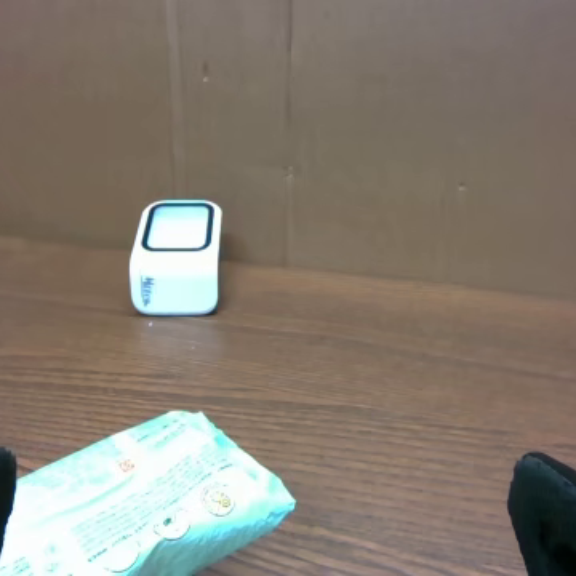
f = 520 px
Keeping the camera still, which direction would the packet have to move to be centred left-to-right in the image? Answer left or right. right
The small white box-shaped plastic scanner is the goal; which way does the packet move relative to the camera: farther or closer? farther
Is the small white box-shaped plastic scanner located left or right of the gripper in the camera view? left
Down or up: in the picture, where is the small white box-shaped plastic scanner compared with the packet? up
